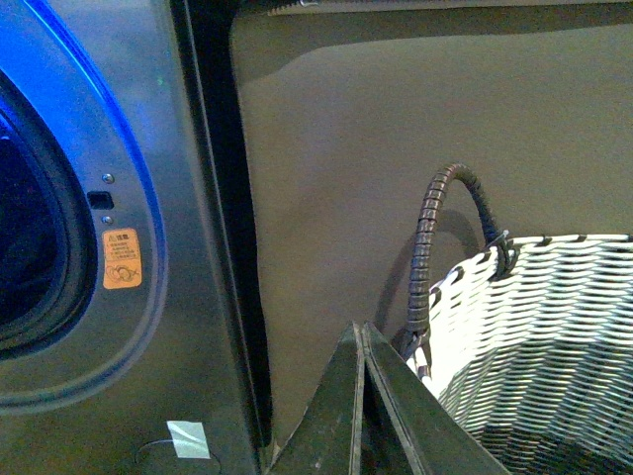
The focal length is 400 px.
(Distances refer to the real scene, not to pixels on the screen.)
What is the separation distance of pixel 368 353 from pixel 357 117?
0.245m

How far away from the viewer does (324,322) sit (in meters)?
0.406

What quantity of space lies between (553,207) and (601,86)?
0.096m

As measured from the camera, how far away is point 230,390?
0.432m

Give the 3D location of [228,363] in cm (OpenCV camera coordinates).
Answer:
(-9.2, 12.7, 41.2)

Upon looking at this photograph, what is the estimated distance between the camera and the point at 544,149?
12.03 inches

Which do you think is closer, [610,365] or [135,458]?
[610,365]

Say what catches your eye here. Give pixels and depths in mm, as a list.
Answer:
- white woven wicker basket [553, 337]: 396 mm

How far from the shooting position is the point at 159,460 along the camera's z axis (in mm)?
506

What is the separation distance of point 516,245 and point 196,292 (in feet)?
0.933

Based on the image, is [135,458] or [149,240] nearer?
[149,240]

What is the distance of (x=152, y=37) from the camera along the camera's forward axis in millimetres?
255

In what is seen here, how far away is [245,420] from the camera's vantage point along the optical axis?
1.510 ft

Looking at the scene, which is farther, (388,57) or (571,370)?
(571,370)

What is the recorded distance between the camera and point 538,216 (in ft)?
1.099

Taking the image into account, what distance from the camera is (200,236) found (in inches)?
13.22

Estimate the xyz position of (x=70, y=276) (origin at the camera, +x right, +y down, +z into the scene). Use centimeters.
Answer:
(-23.4, 3.3, 37.1)

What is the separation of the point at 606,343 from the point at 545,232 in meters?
0.156
